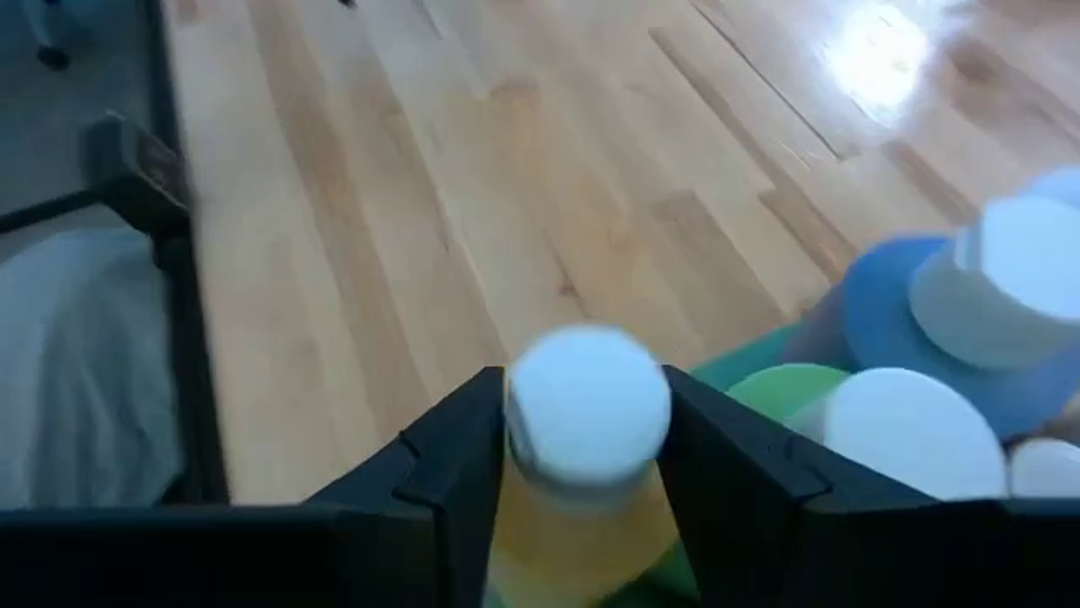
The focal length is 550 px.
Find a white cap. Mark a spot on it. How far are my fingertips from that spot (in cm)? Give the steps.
Where the fingertips would meet: at (590, 394), depth: about 10.9 cm
White cap: at (996, 287), depth: about 9.5 cm
Ahead = object depth - fingertip depth = 9.5 - 10.9 = -1.4 cm
Right of the fingertips: about 7.0 cm
Down from the fingertips: about -2.1 cm
Straight-line distance = sqrt(ahead^2 + right^2 + down^2) = sqrt((-1.4)^2 + 7.0^2 + (-2.1)^2) = 7.4 cm
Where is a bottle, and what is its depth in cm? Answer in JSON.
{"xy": [954, 309], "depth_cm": 10.4}
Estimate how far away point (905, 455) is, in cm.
8.6
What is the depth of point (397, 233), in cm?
31.3
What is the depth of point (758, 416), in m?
0.081
